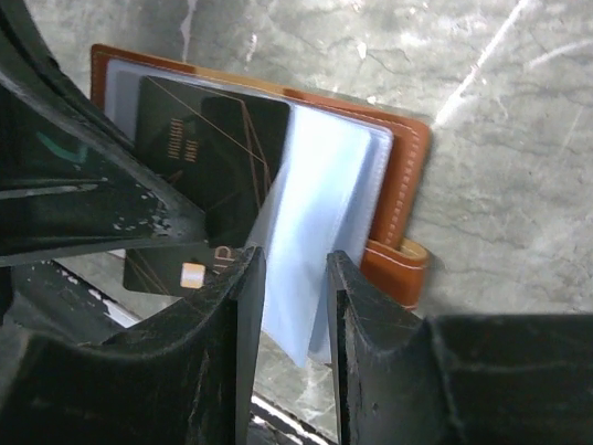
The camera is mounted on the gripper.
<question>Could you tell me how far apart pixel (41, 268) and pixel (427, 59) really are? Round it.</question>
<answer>0.28 m</answer>
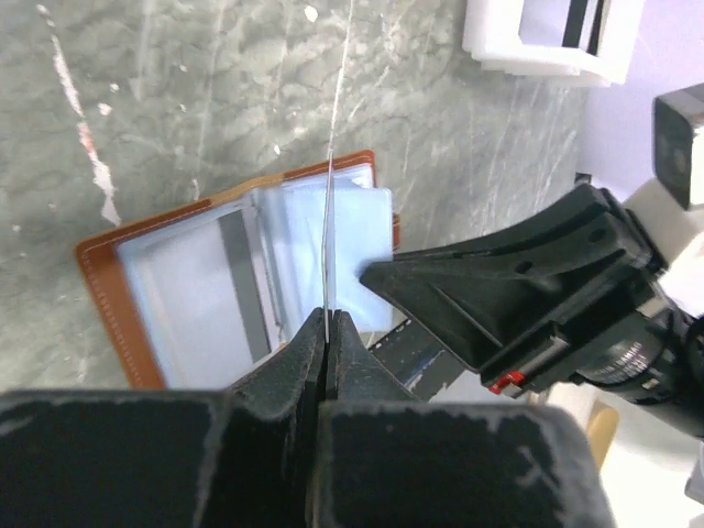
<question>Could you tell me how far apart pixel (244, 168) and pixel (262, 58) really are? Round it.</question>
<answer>0.05 m</answer>
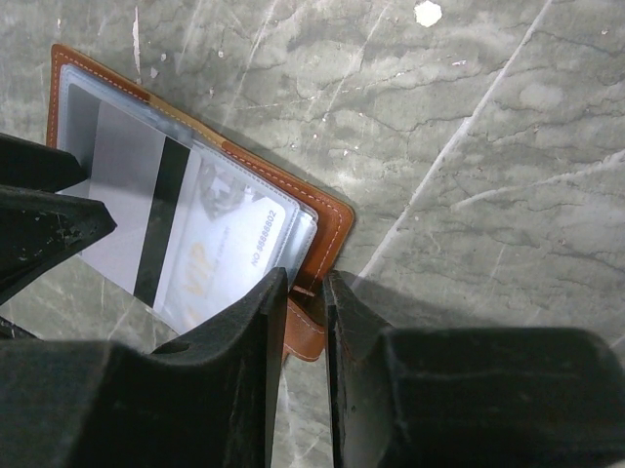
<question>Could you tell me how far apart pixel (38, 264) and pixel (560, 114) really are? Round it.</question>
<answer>0.17 m</answer>
